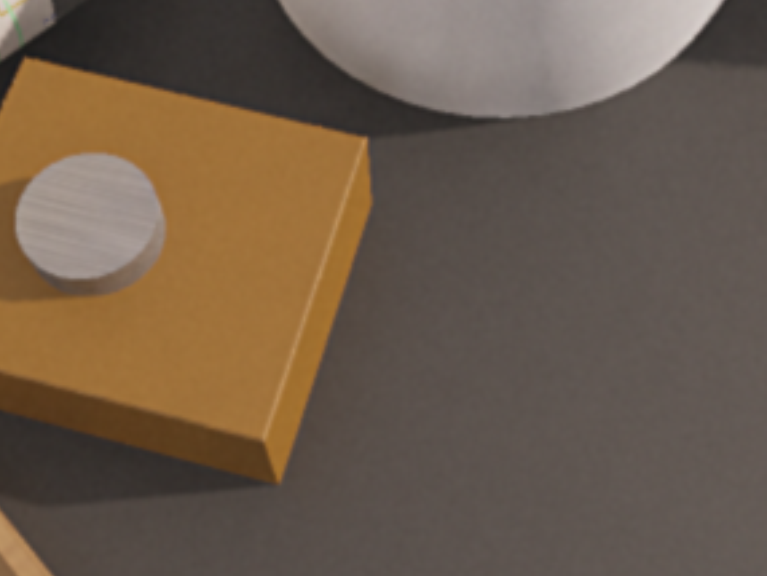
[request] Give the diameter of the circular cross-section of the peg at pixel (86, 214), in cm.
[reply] 2.8
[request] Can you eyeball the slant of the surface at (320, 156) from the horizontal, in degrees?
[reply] 0
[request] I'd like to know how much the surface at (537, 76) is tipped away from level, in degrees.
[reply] 83
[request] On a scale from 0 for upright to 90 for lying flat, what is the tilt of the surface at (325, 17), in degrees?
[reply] 6
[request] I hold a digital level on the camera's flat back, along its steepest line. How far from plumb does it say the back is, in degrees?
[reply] 65
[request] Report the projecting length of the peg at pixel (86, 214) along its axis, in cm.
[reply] 0.8
